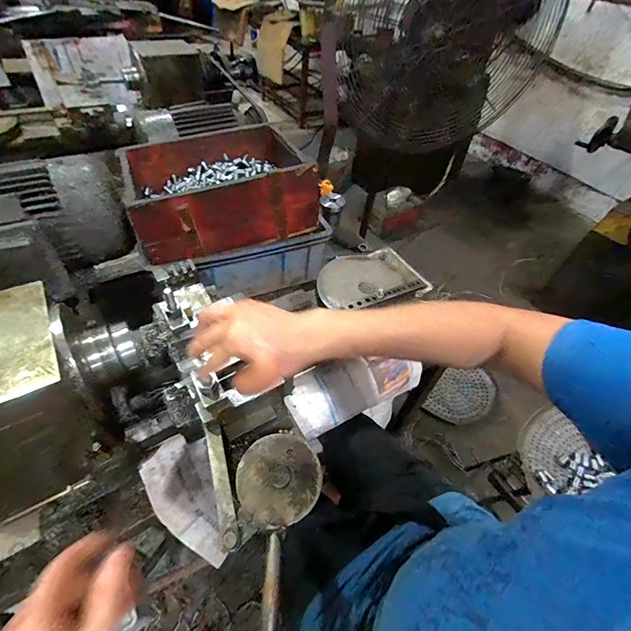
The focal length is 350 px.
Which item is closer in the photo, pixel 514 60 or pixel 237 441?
pixel 237 441

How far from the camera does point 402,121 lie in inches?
86.74

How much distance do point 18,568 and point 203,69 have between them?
4.417ft

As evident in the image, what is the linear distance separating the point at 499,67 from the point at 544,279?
4.339 feet

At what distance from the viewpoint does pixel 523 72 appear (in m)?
2.15

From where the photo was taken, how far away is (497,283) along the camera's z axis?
6.625ft

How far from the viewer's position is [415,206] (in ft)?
7.42

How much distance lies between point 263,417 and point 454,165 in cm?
260.1

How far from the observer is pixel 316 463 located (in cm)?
42.4

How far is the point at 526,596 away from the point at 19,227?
2.376 ft

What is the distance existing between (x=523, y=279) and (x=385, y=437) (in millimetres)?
1739

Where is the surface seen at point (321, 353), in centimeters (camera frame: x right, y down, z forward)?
(0.6, 3.6, 33.7)

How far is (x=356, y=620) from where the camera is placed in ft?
1.45

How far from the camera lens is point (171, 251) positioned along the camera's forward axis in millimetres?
663

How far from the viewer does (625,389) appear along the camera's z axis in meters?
0.26

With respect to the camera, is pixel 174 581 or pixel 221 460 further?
pixel 174 581

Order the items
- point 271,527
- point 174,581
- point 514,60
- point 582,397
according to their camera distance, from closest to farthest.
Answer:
1. point 582,397
2. point 271,527
3. point 174,581
4. point 514,60

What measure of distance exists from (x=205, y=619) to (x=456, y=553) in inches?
40.22

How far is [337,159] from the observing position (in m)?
2.60

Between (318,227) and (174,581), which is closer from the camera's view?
(318,227)

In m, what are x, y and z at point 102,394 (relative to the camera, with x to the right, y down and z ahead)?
(-0.245, 0.091, 0.402)

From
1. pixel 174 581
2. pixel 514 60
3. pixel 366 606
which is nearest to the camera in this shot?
pixel 366 606

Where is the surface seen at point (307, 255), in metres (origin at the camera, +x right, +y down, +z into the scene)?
(-0.019, -0.137, 0.796)
